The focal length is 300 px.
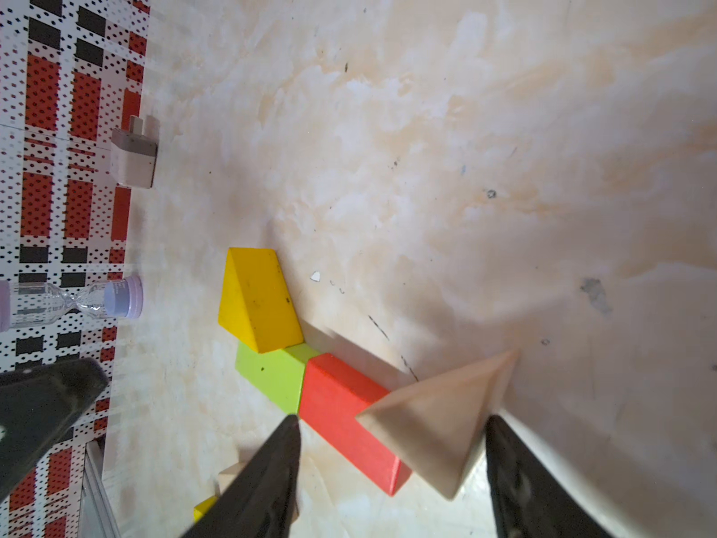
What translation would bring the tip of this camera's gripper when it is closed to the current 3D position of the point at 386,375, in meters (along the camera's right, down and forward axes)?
(0.003, -0.004, 0.043)

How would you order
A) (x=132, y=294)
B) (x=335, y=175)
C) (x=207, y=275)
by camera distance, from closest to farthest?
(x=335, y=175) < (x=207, y=275) < (x=132, y=294)

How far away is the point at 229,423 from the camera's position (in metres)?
0.23

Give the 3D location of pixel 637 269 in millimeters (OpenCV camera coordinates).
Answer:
(81, 0, 79)

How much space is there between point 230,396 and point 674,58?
0.896 ft

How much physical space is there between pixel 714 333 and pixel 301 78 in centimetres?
20.2

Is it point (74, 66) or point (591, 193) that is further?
point (74, 66)

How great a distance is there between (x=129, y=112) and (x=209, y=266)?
0.30 metres

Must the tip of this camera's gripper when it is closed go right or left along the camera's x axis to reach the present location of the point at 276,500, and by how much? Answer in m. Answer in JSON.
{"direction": "left", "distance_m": 0.031}

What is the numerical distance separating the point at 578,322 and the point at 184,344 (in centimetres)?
29.2

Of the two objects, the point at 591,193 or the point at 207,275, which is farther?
the point at 207,275

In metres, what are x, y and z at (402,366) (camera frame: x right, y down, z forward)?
(0.020, 0.040, 0.132)

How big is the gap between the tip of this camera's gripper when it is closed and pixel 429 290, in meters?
0.05

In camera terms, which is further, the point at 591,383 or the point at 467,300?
the point at 467,300

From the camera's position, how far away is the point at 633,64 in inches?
3.13

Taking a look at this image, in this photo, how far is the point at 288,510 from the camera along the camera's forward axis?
9.0cm

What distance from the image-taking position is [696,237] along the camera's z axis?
0.07 meters

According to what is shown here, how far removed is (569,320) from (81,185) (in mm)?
525

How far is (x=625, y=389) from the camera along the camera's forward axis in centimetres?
8.1

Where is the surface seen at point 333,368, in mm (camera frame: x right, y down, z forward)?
(-11, 44, 147)

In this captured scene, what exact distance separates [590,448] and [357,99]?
16.0 centimetres

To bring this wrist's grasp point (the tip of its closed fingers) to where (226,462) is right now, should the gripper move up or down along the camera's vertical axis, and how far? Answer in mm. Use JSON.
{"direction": "down", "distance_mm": 82}

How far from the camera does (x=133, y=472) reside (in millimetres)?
362

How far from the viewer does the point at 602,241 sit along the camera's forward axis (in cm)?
8.5

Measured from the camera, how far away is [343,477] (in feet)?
0.51

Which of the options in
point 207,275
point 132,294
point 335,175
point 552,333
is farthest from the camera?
point 132,294

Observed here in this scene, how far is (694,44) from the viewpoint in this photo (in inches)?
2.81
